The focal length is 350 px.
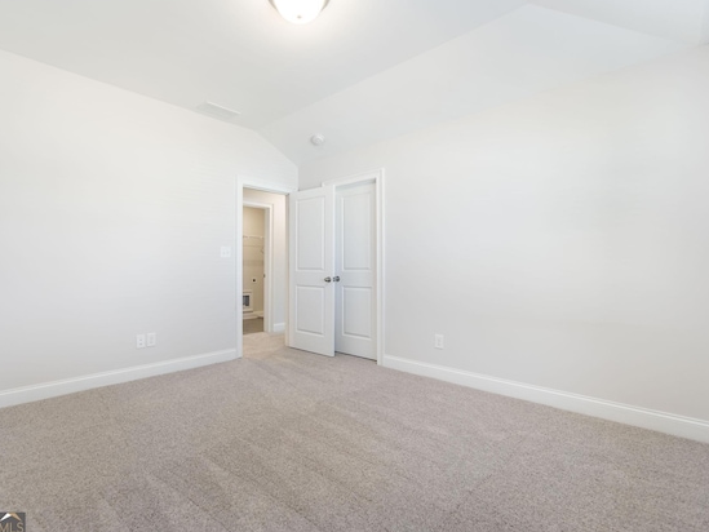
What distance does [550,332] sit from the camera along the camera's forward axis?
8.68ft

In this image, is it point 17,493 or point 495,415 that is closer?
point 17,493

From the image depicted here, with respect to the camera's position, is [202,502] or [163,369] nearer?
[202,502]

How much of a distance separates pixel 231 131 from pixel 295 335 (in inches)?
100.0

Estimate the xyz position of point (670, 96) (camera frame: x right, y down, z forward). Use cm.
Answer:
(201, -108, 219)

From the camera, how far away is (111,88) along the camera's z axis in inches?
122

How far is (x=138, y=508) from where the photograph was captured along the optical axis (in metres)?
1.51

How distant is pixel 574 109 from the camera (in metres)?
2.54

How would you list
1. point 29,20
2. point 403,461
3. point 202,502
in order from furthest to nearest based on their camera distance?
point 29,20 > point 403,461 > point 202,502

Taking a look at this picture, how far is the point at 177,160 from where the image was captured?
3.52 m

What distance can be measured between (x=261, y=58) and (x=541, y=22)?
77.5 inches

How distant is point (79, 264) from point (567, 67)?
13.5 ft

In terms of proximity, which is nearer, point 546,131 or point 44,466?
point 44,466

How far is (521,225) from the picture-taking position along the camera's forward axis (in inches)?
110

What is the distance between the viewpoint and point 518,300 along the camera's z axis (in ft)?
9.20

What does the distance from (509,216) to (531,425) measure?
5.16ft

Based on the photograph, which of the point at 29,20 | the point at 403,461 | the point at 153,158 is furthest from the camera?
the point at 153,158

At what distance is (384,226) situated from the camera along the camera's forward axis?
12.0ft

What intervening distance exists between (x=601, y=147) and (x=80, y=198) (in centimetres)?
409

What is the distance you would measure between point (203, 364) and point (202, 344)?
0.71 feet

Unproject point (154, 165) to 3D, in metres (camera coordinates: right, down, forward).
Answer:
(-1.94, -0.97, 3.37)

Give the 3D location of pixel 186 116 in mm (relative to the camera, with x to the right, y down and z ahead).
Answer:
(-1728, -1536, 3572)

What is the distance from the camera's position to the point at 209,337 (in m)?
3.77
